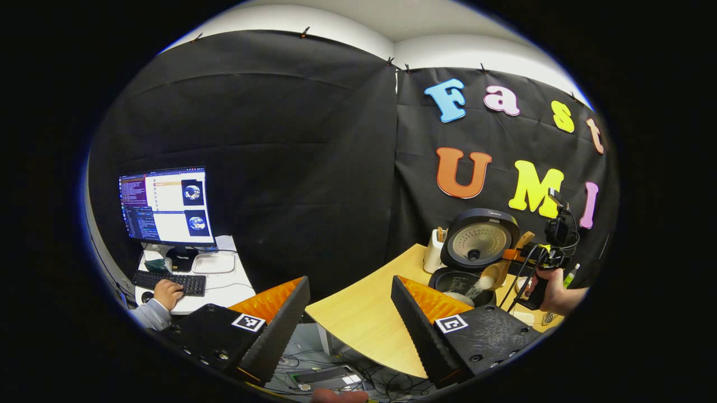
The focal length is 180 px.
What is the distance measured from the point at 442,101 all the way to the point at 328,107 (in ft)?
2.279

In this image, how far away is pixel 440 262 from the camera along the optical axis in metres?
0.643

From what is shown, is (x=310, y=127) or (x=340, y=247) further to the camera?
(x=340, y=247)

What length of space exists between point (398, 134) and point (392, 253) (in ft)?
2.994

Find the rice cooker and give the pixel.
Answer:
(468, 263)

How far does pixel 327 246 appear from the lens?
0.969m

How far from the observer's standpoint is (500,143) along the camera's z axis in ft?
2.200

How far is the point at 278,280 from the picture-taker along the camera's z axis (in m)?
0.833

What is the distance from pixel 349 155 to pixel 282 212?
457 millimetres

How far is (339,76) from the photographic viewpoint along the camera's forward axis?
67.4cm

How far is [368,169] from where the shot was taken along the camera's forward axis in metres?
0.982

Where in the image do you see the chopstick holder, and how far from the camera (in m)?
(433,257), 0.663 m

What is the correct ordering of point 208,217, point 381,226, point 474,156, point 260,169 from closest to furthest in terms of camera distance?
1. point 208,217
2. point 260,169
3. point 474,156
4. point 381,226

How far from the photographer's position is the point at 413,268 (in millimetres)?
725

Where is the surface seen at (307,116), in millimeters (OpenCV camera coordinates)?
(-218, -437, 674)

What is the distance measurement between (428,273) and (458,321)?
28.80 inches

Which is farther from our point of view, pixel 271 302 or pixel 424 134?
pixel 424 134

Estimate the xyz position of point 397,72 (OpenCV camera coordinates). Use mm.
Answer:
(290, -1075, 927)

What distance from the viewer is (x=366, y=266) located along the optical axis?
1200mm
